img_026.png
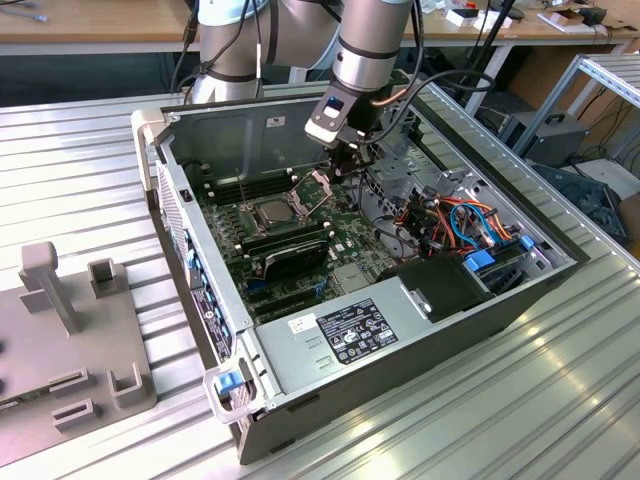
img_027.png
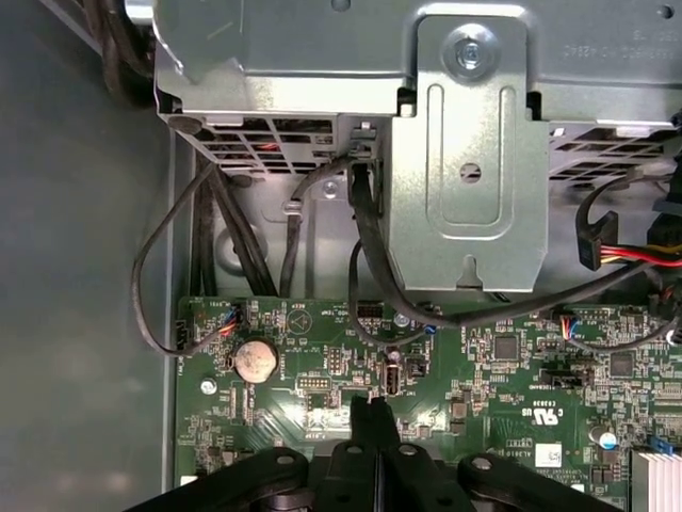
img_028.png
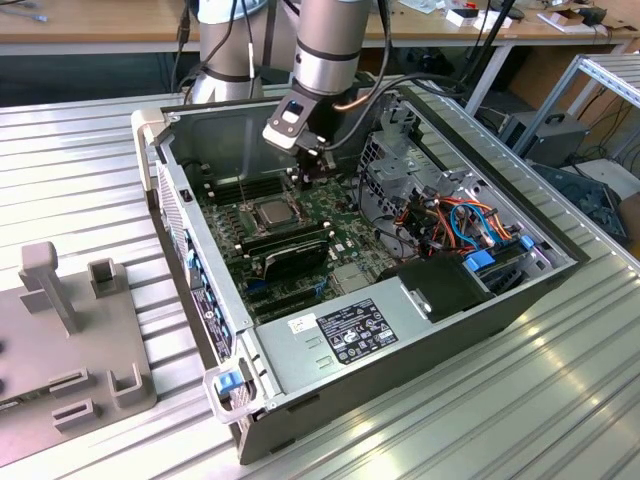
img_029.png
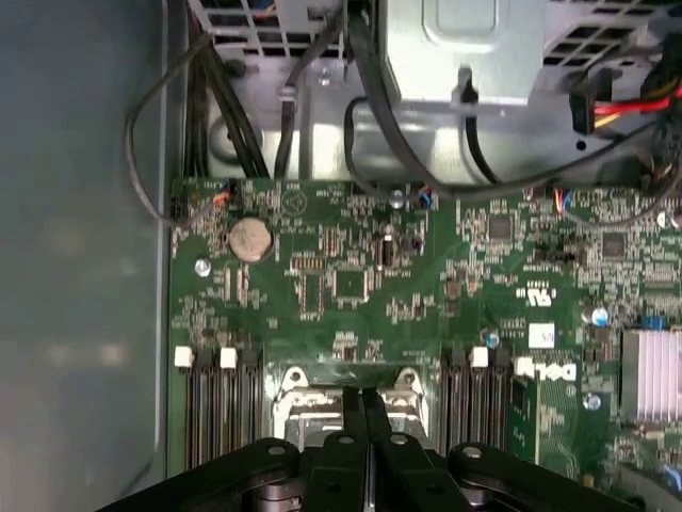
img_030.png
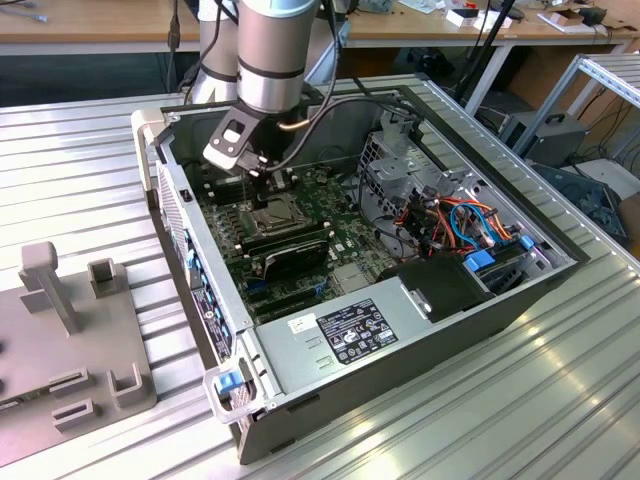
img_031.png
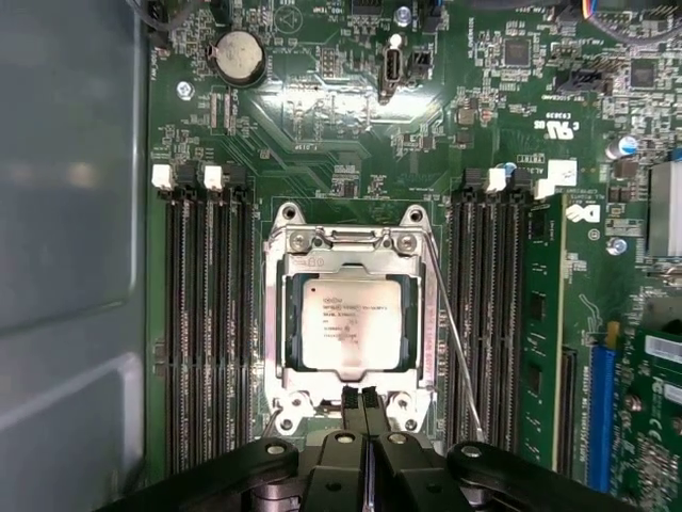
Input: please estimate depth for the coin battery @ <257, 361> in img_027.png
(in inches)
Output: 8 in
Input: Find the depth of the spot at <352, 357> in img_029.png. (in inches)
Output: 8 in
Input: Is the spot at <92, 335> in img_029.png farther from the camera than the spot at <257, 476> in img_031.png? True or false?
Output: true
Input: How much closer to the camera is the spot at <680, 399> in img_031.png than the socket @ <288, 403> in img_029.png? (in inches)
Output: 2 in
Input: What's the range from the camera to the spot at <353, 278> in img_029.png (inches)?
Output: 8 in
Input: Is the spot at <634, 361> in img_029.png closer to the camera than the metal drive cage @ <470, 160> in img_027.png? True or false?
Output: false
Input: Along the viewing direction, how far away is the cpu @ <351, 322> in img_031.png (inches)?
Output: 7 in
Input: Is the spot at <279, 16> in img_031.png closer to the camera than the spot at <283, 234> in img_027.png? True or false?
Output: true
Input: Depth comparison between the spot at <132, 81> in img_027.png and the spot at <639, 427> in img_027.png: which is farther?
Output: the spot at <639, 427> in img_027.png
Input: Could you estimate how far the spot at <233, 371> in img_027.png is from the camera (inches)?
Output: 8 in
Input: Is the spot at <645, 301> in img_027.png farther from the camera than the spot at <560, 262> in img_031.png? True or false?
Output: true
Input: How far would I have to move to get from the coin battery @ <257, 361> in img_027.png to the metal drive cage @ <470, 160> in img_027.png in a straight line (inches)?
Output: 5 in
